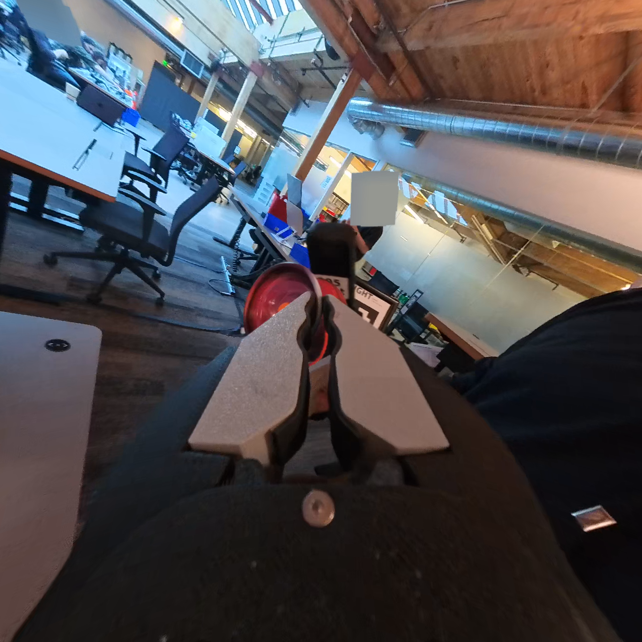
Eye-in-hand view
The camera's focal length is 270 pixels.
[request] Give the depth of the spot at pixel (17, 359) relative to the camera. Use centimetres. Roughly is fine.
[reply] 45cm
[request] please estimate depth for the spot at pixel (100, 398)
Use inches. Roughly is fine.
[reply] 49in
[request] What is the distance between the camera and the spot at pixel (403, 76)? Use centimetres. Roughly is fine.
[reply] 386cm
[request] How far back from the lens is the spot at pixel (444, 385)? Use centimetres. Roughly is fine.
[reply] 8cm
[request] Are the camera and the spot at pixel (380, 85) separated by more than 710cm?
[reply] No
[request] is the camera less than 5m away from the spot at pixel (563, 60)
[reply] Yes
